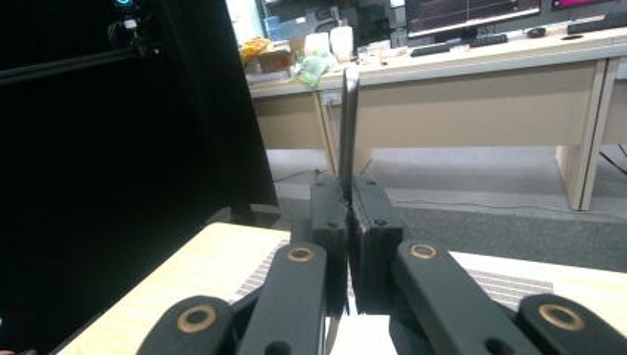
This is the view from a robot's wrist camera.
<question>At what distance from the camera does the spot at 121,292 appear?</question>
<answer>138.4 cm.</answer>
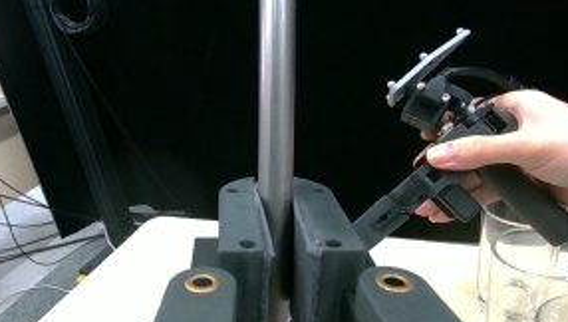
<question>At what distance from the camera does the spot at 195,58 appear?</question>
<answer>126.0 cm.</answer>
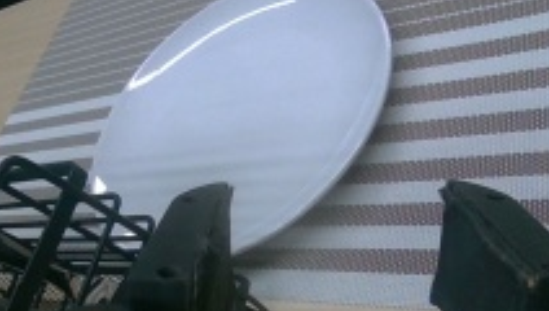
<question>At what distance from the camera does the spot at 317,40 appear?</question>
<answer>33.7 cm.</answer>
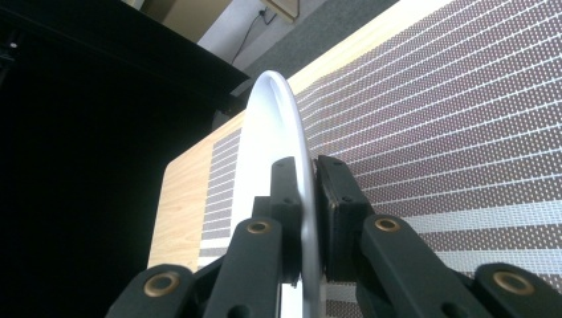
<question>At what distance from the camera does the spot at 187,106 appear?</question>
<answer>156.8 cm.</answer>
